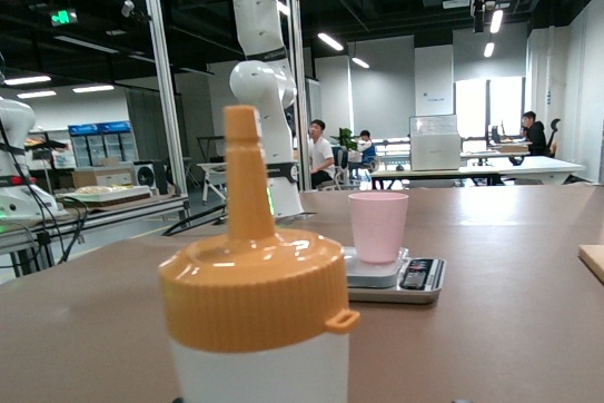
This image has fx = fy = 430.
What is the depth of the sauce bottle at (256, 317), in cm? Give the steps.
Actual size: about 5.2 cm
Edges: (168, 330), (348, 304)
Size in pixels = sqrt((348 - 168)^2 + (330 - 304)^2) = 182 px
Distance from the camera = focal length * actual size / size in pixels = 430 * 5.2 / 182 = 12.3 cm
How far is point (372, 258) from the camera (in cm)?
55.5
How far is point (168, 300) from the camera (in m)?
0.120
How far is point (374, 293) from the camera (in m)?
0.512
